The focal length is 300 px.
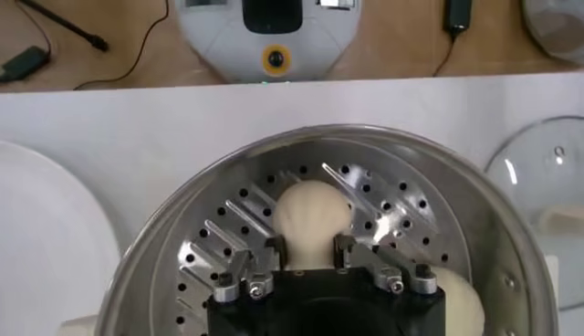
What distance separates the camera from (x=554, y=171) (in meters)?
0.434

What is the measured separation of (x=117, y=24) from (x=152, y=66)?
17.1 cm

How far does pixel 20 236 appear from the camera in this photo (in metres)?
0.358

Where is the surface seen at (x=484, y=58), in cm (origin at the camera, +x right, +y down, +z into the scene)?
(75.8, -45.7, 118.9)

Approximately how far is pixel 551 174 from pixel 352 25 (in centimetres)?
71.5

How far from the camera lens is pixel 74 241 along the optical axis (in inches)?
14.22

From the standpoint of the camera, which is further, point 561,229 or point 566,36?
point 566,36

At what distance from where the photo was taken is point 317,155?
0.812 ft

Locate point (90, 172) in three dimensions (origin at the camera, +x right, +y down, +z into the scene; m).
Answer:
(-0.251, -0.002, 0.367)

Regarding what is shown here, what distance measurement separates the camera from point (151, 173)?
37.7 cm

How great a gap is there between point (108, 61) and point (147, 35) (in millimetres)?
159

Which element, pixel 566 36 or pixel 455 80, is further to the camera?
pixel 566 36

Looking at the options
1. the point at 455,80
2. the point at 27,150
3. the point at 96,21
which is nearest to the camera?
the point at 27,150

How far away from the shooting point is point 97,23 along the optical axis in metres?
0.987

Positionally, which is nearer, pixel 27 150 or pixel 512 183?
pixel 27 150

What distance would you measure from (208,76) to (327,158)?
0.926 m

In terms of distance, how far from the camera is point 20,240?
358 millimetres

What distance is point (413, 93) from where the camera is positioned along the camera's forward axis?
16.27 inches

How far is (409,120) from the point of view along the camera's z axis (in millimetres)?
415

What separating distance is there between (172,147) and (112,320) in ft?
0.775

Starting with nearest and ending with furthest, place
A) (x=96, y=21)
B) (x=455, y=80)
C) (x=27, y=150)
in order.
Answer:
(x=27, y=150), (x=455, y=80), (x=96, y=21)

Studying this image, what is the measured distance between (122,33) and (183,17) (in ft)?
1.073

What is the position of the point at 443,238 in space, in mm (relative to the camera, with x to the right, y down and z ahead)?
(136, 59, 271)
